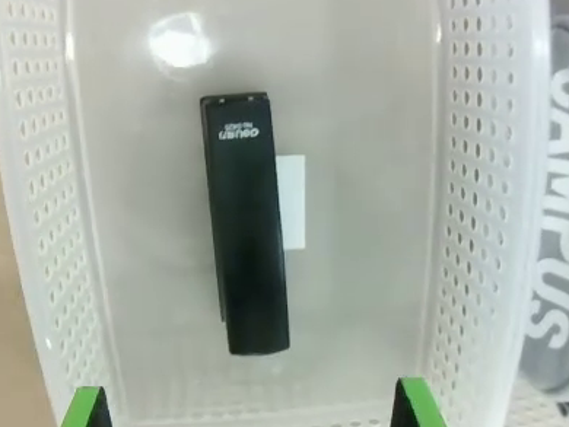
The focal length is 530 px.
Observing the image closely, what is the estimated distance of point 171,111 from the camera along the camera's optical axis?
25.2 centimetres

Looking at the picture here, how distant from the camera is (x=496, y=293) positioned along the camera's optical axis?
0.236 m

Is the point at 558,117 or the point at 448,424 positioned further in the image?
the point at 448,424

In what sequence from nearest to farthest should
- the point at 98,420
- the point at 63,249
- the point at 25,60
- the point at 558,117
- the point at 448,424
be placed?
the point at 98,420
the point at 25,60
the point at 63,249
the point at 558,117
the point at 448,424

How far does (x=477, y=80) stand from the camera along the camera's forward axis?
23.5 cm

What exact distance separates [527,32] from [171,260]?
0.204m

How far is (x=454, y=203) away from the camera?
26.8 centimetres

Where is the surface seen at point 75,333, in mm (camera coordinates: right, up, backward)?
(-98, -56, -232)

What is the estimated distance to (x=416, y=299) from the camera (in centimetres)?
29.9

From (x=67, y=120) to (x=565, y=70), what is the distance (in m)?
0.249

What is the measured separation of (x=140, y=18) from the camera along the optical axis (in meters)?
0.237

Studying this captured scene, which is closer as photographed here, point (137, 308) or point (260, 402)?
point (137, 308)

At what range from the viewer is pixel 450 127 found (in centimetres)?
26.5

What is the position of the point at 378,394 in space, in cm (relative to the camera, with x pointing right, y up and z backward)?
(6.0, -11.2, -31.5)

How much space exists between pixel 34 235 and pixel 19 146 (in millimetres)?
36

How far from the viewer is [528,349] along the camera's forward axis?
0.899ft

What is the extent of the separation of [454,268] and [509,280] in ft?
0.158
